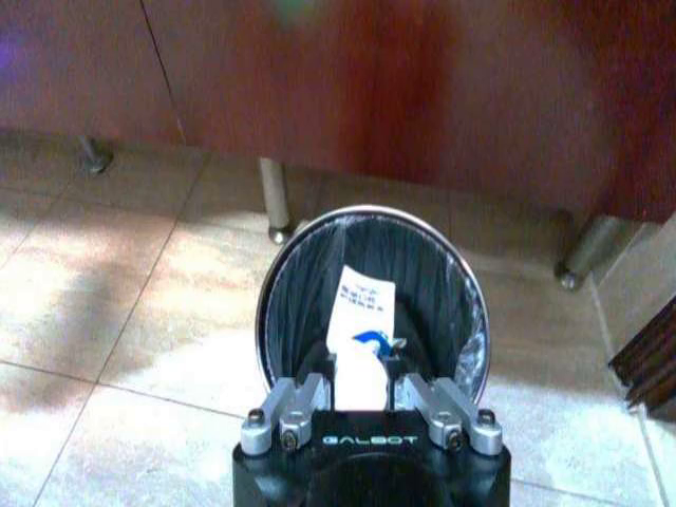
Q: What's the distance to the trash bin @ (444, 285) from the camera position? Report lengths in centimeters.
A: Depth: 38 cm.
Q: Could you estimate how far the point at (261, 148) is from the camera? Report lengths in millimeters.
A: About 503 mm.
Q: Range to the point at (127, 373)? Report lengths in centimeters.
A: 57 cm from the camera.
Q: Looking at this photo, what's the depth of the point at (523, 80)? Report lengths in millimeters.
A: Looks like 401 mm.
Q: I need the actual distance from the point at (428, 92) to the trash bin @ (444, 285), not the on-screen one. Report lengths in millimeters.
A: Just about 182 mm.
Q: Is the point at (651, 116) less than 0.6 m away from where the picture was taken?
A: yes
